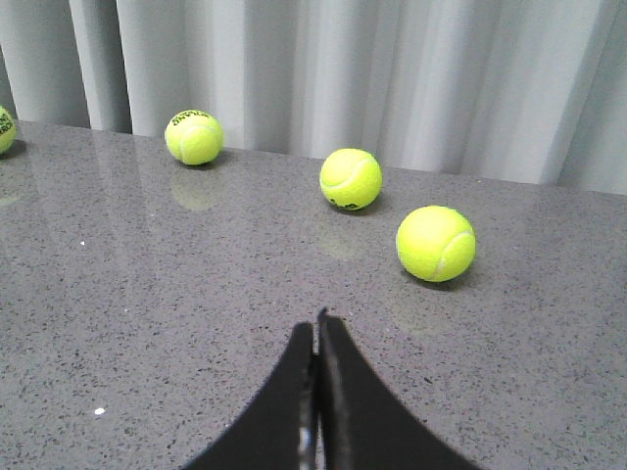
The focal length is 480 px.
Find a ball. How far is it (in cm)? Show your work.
Pixel: (436, 242)
Edge pixels: (396, 243), (475, 243)
Apparent span = 475 - 396 = 79 px
Actual span ~ 6.5 cm
Distance from the camera = focal length * actual span / apparent span = 480 * 6.5 / 79 = 39.5 cm
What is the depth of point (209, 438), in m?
0.286
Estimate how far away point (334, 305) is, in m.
0.394
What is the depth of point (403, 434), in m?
0.069
